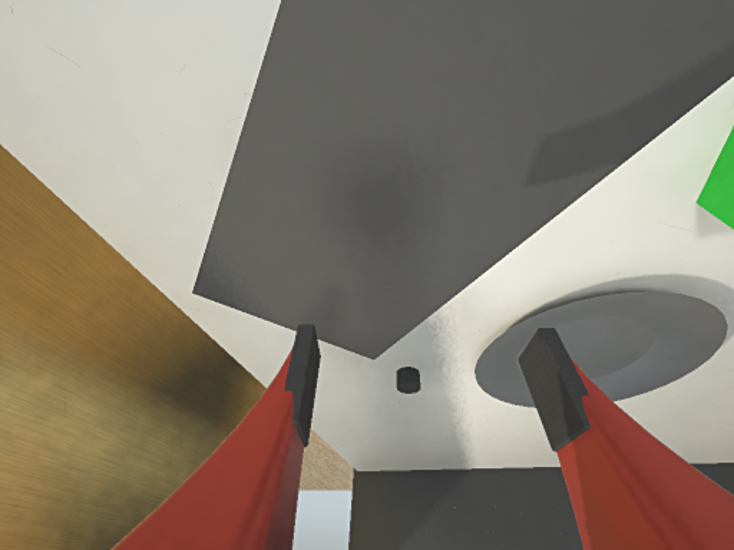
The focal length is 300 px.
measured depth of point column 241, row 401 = 754 mm
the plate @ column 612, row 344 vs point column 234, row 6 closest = point column 234, row 6
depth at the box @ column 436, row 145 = 123 mm
